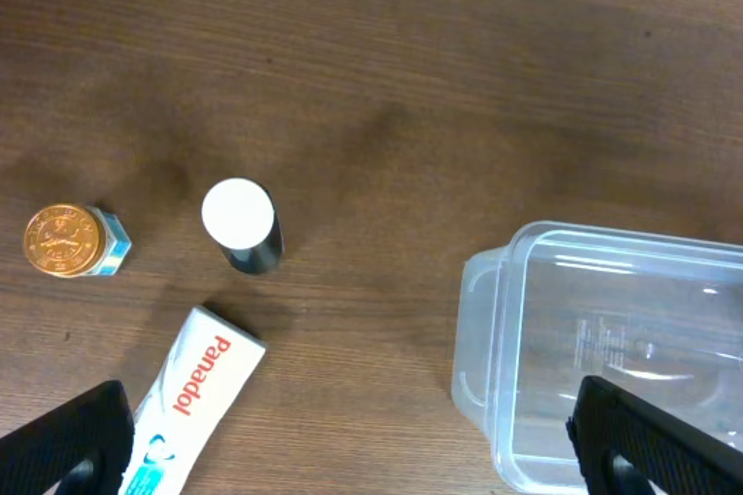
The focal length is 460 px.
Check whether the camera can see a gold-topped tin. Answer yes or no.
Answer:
Yes
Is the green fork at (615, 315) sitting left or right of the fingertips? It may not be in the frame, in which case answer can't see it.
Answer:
can't see it
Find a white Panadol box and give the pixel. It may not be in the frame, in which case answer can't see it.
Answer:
(193, 396)
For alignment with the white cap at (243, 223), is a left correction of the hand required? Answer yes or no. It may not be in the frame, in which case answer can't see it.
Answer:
Yes
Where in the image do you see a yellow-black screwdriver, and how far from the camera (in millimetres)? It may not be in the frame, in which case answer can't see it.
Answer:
can't see it
